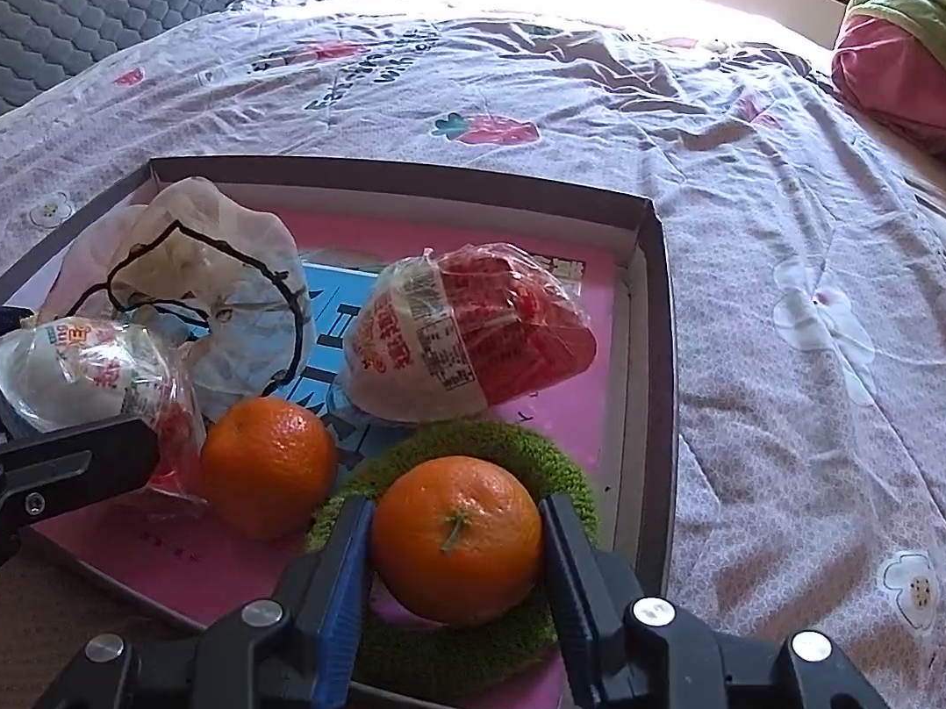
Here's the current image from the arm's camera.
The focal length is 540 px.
Operator: The orange at x=457, y=527 width, in mm?
Robot: 35 mm.
